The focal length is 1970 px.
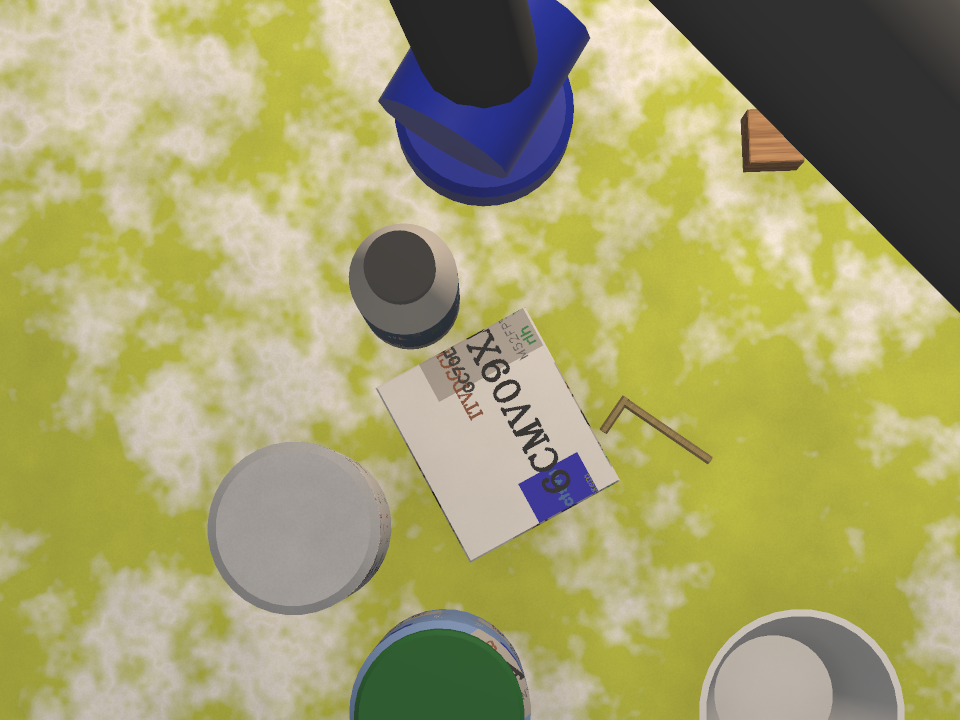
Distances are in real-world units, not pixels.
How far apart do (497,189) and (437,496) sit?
14.7 cm

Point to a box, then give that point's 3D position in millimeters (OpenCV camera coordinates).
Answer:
(497,434), at (8, 35, 922)

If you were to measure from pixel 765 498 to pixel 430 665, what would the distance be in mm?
214

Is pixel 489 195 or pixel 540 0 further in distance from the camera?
pixel 489 195

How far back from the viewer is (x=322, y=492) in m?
0.841

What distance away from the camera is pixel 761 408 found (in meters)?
0.954

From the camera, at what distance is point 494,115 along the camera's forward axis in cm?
82.4

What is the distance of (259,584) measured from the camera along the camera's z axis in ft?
2.749

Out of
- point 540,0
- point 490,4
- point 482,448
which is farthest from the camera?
point 482,448

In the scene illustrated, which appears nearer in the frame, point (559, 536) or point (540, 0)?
point (540, 0)

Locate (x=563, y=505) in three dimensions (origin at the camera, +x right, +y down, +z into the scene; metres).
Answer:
(0.039, 0.068, 0.919)

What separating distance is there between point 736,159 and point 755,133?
0.028m

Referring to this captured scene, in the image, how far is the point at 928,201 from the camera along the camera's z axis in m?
0.440

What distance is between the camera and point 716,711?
3.072ft

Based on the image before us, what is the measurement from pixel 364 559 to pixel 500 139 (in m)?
0.187

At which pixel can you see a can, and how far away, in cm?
(298,528), 84.0 cm

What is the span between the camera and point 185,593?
94.7 centimetres

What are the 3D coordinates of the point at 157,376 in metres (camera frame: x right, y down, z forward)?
(-0.156, 0.008, 0.955)

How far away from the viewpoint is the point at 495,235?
960 mm
